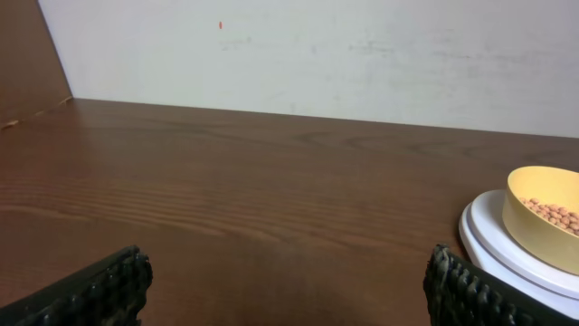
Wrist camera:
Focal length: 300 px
Operator: Along the direction of approach, how far does the bowl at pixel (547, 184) lie ahead of the tips, in cm? Leave out the unit.
Robot: 20.0
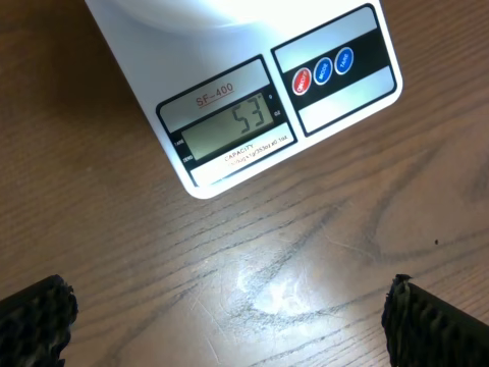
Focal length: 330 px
Operator: Along the direction of approach, how far does the display lie ahead of the tips, in cm? Leave out the unit.
Robot: 11.6
